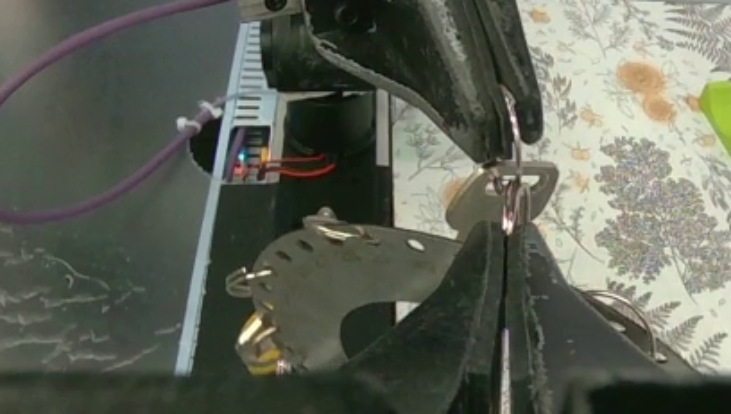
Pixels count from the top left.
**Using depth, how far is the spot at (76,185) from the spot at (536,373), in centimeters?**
About 55.8 centimeters

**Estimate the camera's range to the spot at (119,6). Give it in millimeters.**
About 719 millimeters

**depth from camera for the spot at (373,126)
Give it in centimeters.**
About 60.4 centimeters

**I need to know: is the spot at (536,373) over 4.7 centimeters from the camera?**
Yes

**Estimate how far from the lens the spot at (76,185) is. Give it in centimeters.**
About 59.0 centimeters

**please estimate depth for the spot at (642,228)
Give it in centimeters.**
About 56.5 centimeters

